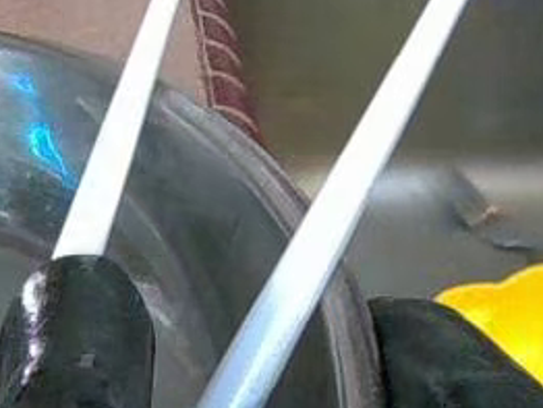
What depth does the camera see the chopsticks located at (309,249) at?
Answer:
0.103 m
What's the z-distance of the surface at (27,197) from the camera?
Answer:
0.161 m
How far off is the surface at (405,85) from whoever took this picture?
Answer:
0.135 m
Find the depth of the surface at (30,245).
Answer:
0.162 m
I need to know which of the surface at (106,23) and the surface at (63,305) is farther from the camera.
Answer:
the surface at (106,23)
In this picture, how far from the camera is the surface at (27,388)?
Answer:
0.073 m
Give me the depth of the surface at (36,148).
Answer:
0.158 m
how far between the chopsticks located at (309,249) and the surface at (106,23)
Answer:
0.171 m
